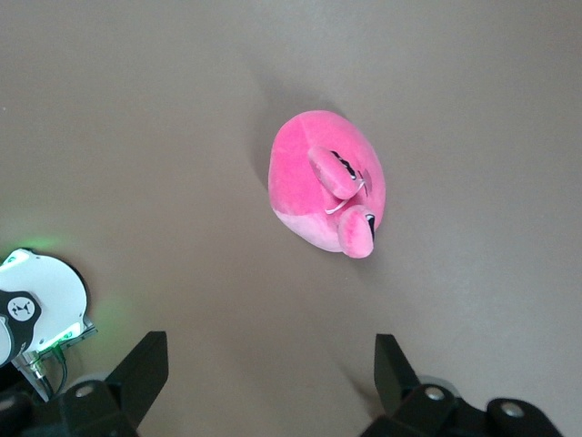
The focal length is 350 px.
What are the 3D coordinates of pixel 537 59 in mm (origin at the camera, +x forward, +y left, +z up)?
(453, -317, 211)

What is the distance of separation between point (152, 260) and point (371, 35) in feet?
1.582

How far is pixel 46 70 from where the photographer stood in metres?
0.534

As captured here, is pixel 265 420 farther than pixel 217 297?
Yes

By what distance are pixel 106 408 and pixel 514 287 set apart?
58.6 centimetres

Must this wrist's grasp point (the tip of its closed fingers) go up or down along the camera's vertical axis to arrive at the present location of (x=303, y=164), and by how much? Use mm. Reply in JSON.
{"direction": "up", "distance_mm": 128}

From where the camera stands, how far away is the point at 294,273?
0.570 meters

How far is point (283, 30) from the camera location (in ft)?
1.577

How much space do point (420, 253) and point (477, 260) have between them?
0.085m

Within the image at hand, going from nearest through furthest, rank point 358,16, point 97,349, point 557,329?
point 358,16 → point 557,329 → point 97,349

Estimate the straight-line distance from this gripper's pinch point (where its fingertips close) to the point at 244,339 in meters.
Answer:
0.474

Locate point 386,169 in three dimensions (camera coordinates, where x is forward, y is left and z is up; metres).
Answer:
(0.511, -0.136, 0.076)

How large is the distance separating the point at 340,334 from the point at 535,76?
46.5 cm

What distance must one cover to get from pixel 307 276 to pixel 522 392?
0.403m

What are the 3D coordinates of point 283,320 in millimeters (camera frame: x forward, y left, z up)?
(593, 17, -166)

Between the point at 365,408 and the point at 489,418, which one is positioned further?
the point at 365,408

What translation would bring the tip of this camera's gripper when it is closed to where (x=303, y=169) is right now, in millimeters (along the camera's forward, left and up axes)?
(233, -21, 121)

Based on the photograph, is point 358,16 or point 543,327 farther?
point 543,327

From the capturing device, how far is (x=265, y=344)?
0.608m

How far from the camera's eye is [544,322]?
1.772ft

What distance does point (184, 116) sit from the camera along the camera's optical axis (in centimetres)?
52.7

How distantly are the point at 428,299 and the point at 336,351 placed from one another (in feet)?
0.577

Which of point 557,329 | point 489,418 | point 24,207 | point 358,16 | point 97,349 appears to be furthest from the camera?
point 97,349

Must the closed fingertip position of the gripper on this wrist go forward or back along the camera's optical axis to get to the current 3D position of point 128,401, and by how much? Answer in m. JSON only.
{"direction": "back", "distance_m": 0.047}

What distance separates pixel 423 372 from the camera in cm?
58.6

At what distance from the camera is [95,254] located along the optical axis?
1.983ft

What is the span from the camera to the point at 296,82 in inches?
19.52
